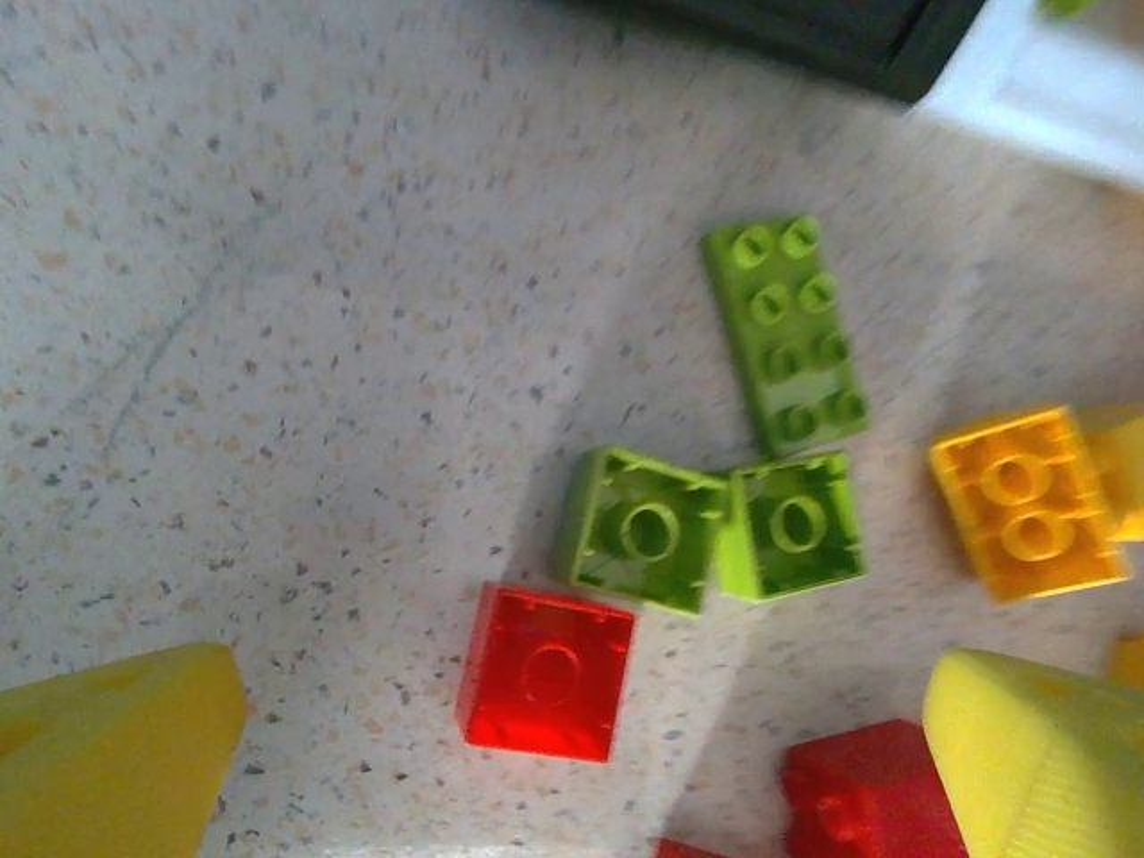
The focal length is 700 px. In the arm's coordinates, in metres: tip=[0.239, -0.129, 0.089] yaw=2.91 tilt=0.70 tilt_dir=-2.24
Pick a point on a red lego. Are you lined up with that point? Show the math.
Red lego: pixel (542, 683)
Going straight down, the gripper lands at: (496, 630)
Error right in the picture ~ 0.010 m
Error up in the picture ~ -0.011 m
Picture right, in the arm's axes = (cos(yaw), sin(yaw)) = (cos(2.91), sin(2.91)) = (-0.973, 0.230)
Picture up, in the arm's axes = (-sin(yaw), cos(yaw)) = (-0.230, -0.973)
Move = error right * picture right + error up * picture up = 0.010 * (-0.973, 0.230) + (-0.011) * (-0.230, -0.973) = (-0.007, 0.013) m
New position = tip + move = (0.239, -0.129) + (-0.007, 0.013) = (0.232, -0.116) m
Distance to move = sqrt((-0.007)**2 + 0.013**2) = 0.015 m
Lined up (within 0.02 m)? 0.015 < 0.02, so yes
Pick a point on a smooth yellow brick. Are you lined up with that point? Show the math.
Smooth yellow brick: pixel (1014, 474)
Going straight down, the gripper lands at: (496, 630)
Error right in the picture ~ 0.139 m
Error up in the picture ~ 0.036 m
Picture right, in the arm's axes = (cos(yaw), sin(yaw)) = (cos(2.91), sin(2.91)) = (-0.973, 0.230)
Picture up, in the arm's axes = (-sin(yaw), cos(yaw)) = (-0.230, -0.973)
Move = error right * picture right + error up * picture up = 0.139 * (-0.973, 0.230) + 0.036 * (-0.230, -0.973) = (-0.144, -0.003) m
New position = tip + move = (0.239, -0.129) + (-0.144, -0.003) = (0.095, -0.132) m
Distance to move = sqrt((-0.144)**2 + (-0.003)**2) = 0.144 m
Lined up (within 0.02 m)? 0.144 >= 0.02, so no
